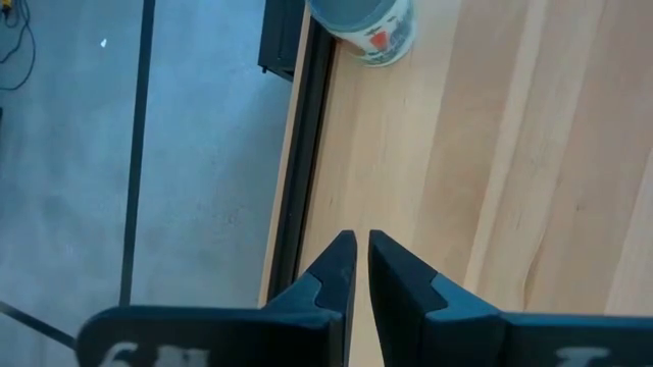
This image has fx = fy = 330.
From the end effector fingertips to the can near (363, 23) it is 16.0 centimeters.
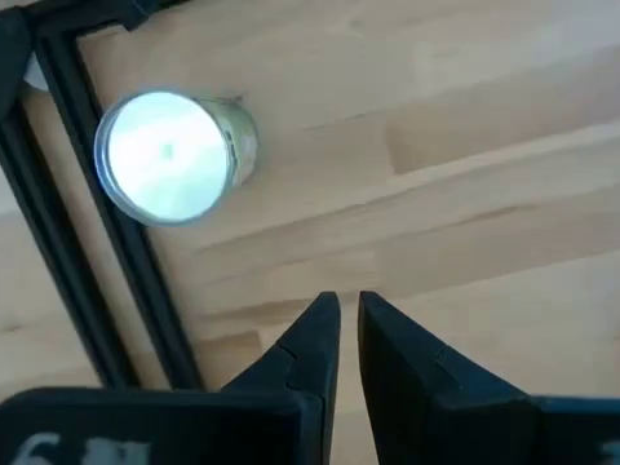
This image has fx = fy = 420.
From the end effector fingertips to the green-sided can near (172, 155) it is 13.2 centimeters.
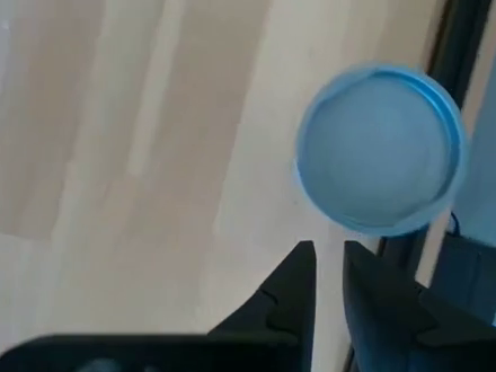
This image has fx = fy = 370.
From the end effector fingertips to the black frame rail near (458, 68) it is 15.4 centimeters.
